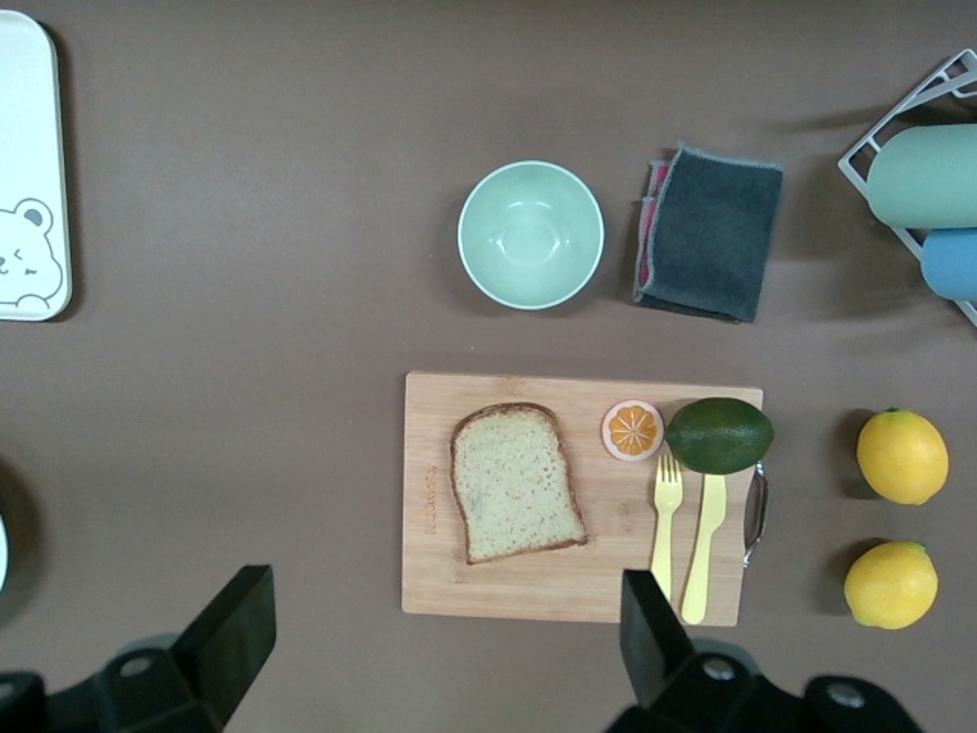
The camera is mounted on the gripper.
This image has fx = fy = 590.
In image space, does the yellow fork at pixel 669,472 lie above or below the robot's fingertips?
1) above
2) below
1

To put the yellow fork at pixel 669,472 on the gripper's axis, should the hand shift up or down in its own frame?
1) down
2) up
1

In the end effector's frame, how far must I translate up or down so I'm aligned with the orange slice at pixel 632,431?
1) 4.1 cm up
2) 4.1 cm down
2

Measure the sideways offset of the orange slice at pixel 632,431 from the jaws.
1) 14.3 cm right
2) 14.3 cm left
1

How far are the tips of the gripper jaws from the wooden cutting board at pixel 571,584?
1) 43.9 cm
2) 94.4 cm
1

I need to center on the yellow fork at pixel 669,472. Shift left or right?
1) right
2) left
1

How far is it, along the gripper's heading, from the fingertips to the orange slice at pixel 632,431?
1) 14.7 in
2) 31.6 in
1

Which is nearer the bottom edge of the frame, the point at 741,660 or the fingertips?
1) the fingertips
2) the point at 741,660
2

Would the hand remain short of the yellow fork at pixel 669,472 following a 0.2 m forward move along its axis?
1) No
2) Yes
2

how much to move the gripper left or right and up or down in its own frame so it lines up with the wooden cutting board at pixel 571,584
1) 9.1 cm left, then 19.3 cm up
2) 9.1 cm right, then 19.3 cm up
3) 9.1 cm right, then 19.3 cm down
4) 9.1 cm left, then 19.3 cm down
3

